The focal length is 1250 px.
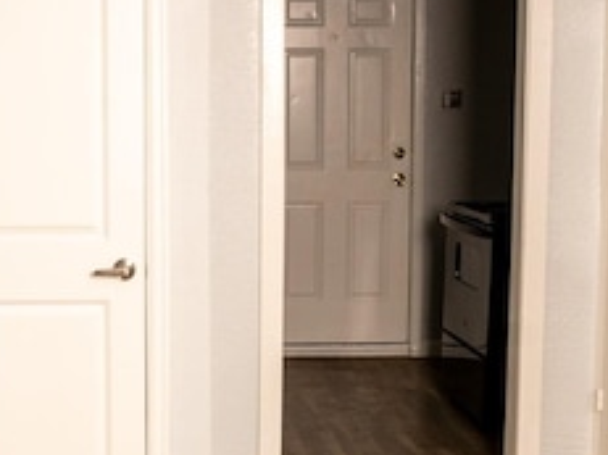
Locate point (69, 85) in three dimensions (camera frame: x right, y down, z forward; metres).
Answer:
(-0.67, -0.41, 3.52)

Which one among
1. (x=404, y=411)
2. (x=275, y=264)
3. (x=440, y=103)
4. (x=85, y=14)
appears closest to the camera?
(x=85, y=14)

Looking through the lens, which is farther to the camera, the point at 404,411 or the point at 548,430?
the point at 404,411

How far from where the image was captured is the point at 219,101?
13.9 feet

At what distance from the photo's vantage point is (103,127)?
3.55 meters

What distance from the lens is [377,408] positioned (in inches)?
225

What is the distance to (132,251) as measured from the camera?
142 inches

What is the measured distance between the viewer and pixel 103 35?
11.5ft

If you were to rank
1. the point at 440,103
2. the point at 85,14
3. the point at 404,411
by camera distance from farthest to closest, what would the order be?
the point at 440,103, the point at 404,411, the point at 85,14

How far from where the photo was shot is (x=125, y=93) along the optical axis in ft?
11.6

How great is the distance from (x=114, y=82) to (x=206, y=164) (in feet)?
1.17

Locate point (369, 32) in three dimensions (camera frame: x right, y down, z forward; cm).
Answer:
(33, -102, 662)

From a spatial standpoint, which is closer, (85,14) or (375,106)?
(85,14)

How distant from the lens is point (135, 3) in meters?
3.51

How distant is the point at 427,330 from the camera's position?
680 cm

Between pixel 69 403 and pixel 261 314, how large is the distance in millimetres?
883

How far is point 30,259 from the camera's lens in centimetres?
357

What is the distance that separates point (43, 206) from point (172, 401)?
2.26 ft

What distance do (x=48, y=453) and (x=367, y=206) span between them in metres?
3.36

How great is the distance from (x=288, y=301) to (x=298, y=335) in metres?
0.20

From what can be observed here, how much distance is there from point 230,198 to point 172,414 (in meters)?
0.90

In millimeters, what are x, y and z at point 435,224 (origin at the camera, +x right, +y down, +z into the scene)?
(683, -14, 6751)
